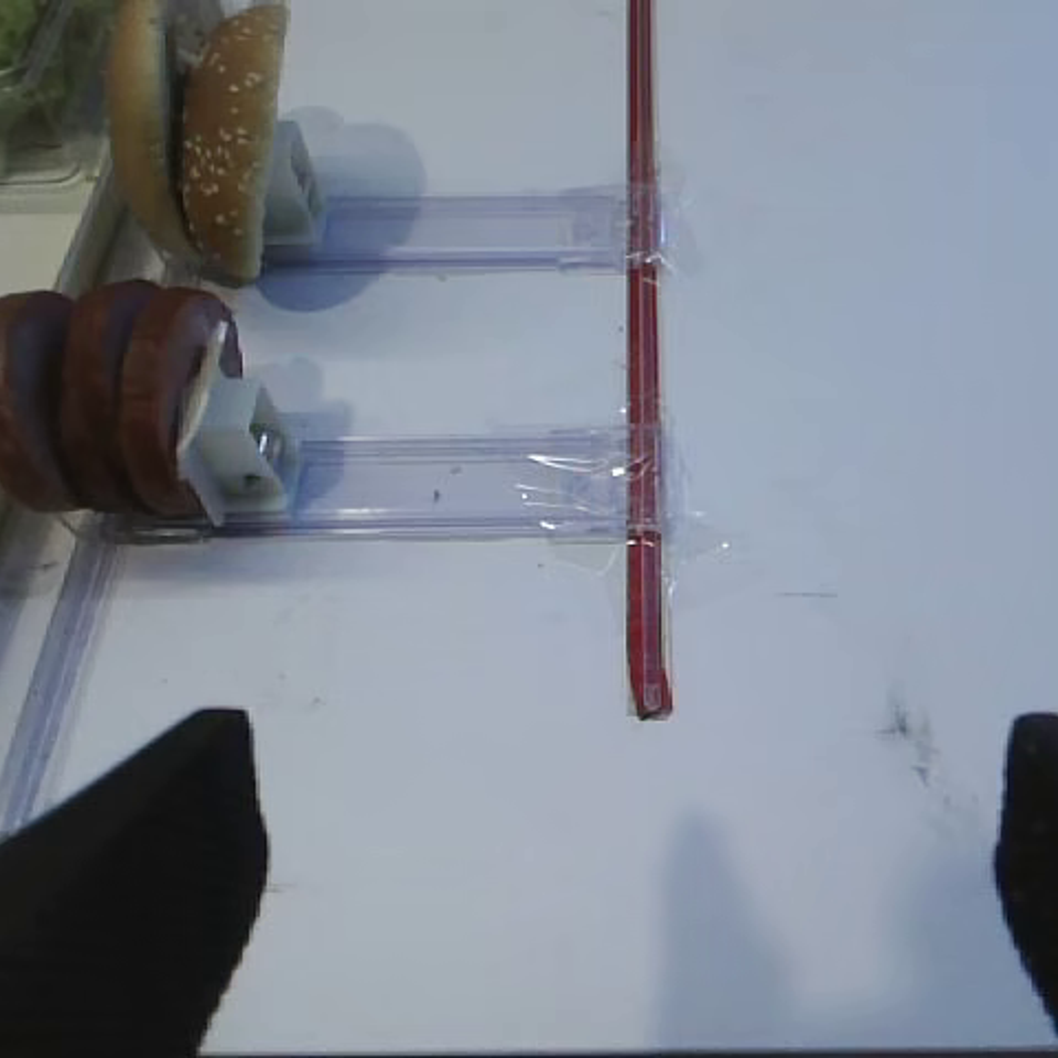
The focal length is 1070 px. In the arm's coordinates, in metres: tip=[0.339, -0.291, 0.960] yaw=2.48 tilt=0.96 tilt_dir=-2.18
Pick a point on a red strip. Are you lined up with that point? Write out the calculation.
Red strip: at (640, 333)
Going straight down, the gripper lands at: (666, 1014)
Error right in the picture ≈ -0.006 m
Error up in the picture ≈ 0.215 m
Picture right, in the arm's axes = (cos(yaw), sin(yaw)) = (cos(2.48), sin(2.48)) = (-0.789, 0.614)
Picture up, in the arm's axes = (-sin(yaw), cos(yaw)) = (-0.614, -0.789)
Move = error right × picture right + error up × picture up = -0.006 × (-0.789, 0.614) + 0.215 × (-0.614, -0.789) = (-0.127, -0.173) m
New position = tip + move = (0.339, -0.291) + (-0.127, -0.173) = (0.212, -0.464) m
Distance to move = √((-0.127)² + (-0.173)²) = 0.215 m
Lined up (within 0.02 m)? 0.215 ≥ 0.02, so no
